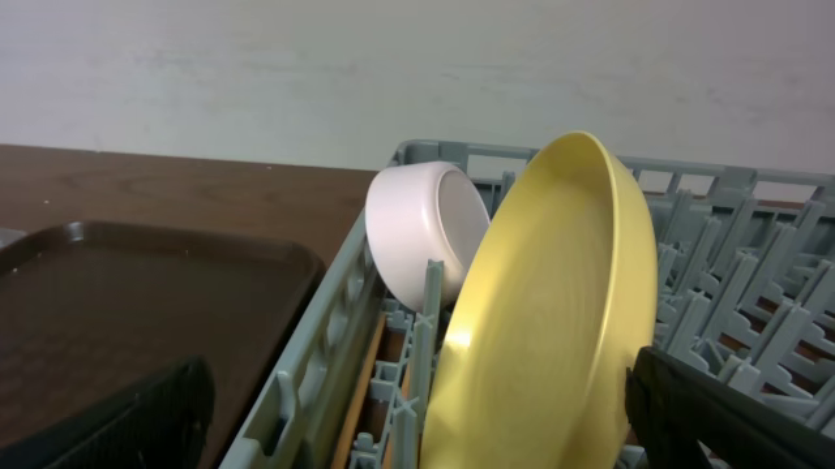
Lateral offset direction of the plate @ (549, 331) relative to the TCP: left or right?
right
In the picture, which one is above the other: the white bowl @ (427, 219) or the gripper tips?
the white bowl @ (427, 219)
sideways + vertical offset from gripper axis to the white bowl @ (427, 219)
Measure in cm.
right by 0.8 cm and down by 3.7 cm
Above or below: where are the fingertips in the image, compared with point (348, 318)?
below
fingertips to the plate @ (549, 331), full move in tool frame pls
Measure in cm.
right by 6.5 cm, down by 5.7 cm and forward by 9.4 cm
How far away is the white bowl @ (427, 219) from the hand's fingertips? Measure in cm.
19.0 cm
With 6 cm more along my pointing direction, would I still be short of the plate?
yes
